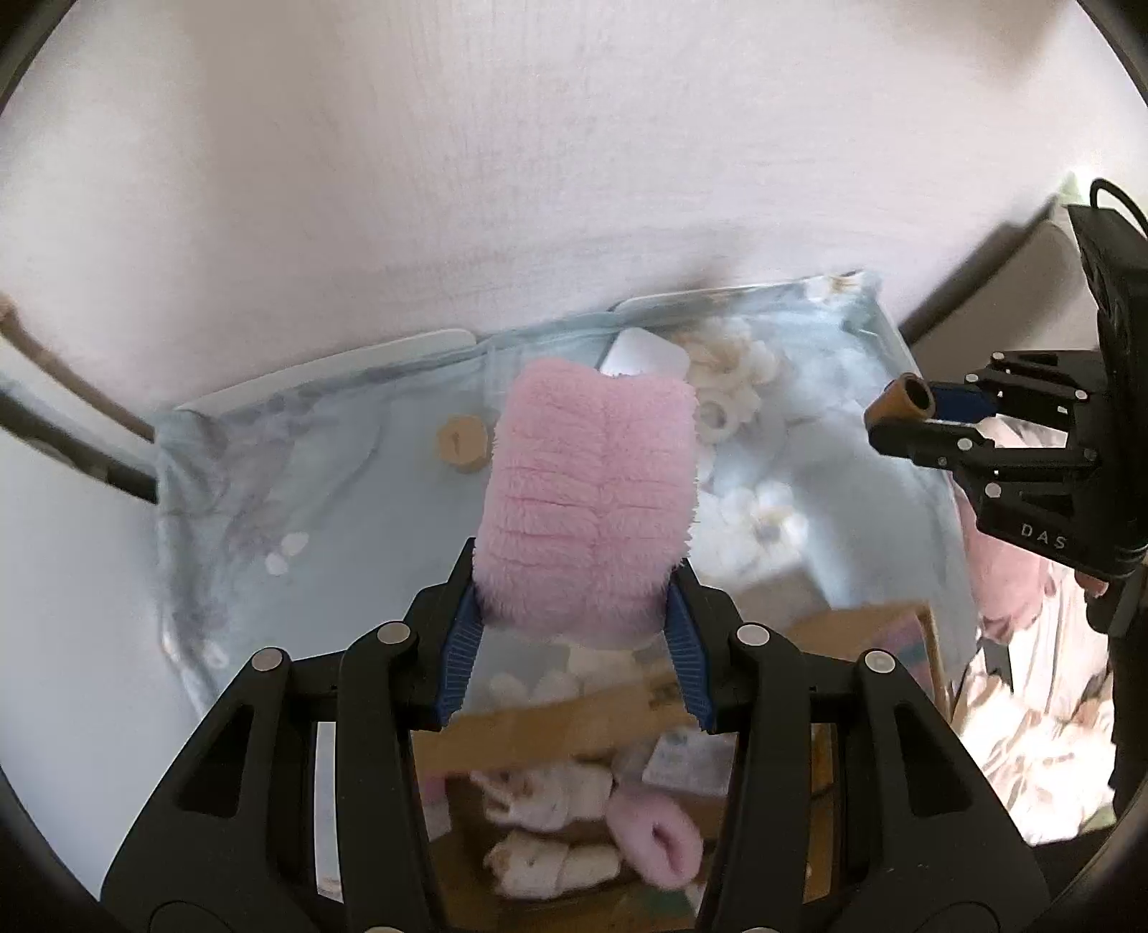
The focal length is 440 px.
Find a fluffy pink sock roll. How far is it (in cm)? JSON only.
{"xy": [587, 513], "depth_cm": 11.0}
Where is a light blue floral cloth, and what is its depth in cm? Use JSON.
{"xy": [360, 536], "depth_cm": 29.5}
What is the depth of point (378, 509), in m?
0.30
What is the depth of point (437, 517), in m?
0.31
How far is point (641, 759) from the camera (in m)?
0.25
